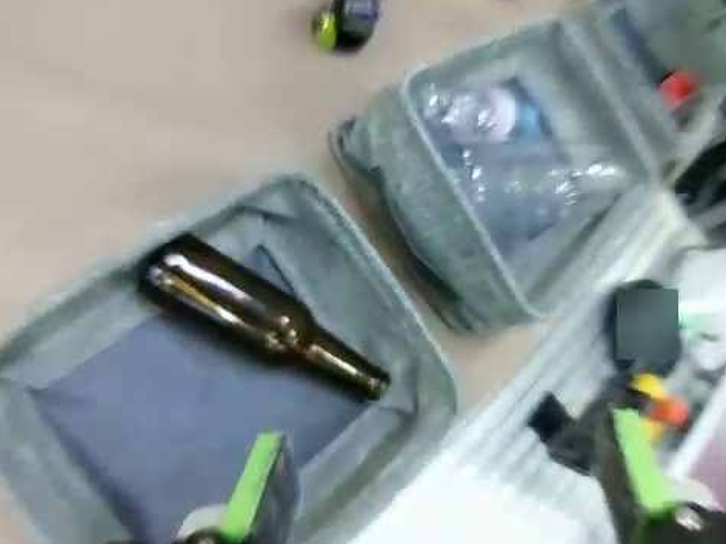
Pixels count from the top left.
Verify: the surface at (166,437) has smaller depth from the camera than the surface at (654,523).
no
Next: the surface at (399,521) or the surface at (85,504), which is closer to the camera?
the surface at (85,504)
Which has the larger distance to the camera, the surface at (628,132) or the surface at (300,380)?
the surface at (628,132)
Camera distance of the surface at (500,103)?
approx. 0.493 m
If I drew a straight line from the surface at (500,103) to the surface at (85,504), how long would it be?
approx. 0.474 m
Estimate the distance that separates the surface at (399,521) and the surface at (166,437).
approx. 0.308 m
